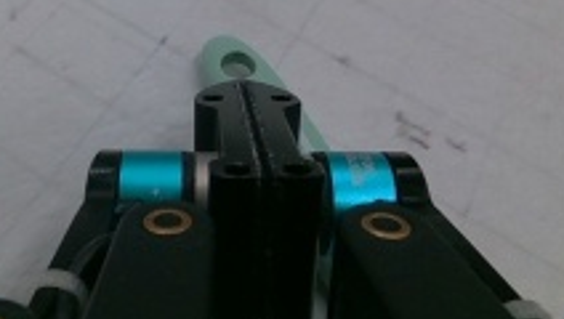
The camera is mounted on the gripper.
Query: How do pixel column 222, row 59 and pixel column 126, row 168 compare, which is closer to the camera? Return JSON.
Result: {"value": "pixel column 126, row 168"}
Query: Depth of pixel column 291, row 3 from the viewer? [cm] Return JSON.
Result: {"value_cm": 13.5}
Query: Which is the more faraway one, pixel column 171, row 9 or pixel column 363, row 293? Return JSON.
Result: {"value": "pixel column 171, row 9"}
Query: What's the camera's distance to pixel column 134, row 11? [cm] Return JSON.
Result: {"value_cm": 12.2}
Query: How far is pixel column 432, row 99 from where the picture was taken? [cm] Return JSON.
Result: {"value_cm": 13.1}
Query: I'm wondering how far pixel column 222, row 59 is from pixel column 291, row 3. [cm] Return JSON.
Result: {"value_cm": 2.6}
